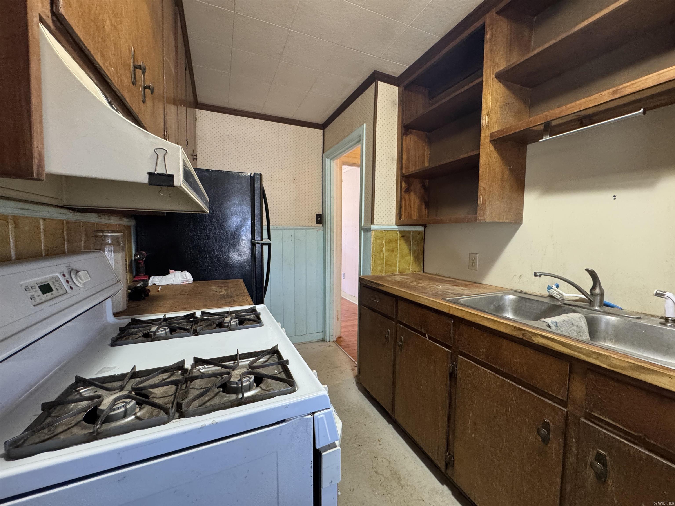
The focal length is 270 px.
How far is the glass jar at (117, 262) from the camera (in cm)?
107.0
